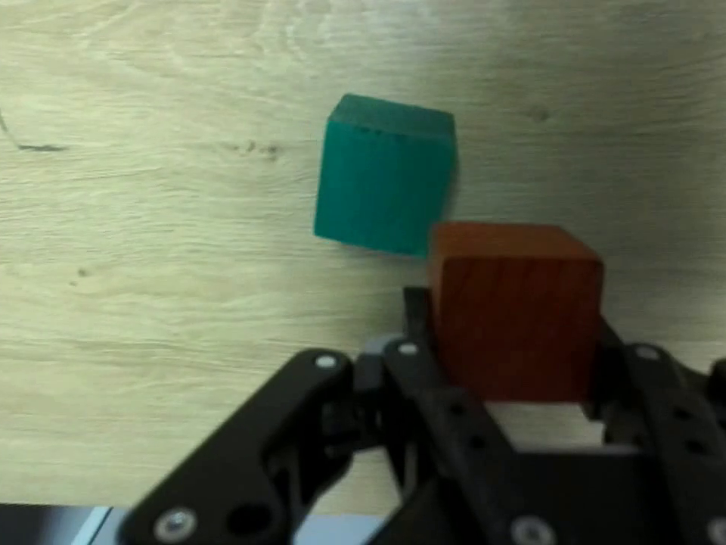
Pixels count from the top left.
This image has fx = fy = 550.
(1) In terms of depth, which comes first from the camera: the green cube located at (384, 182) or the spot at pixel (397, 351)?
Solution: The nearer one is the spot at pixel (397, 351).
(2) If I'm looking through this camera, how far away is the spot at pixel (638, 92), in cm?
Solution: The depth is 24.3 cm.
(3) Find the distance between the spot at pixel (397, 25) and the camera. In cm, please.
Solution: 23.9 cm or so.
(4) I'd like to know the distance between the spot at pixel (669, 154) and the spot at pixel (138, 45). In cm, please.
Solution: My estimate is 24.9 cm.
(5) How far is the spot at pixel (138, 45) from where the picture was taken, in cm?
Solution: Close to 25.6 cm.
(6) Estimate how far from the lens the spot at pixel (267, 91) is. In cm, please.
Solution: The depth is 25.9 cm.
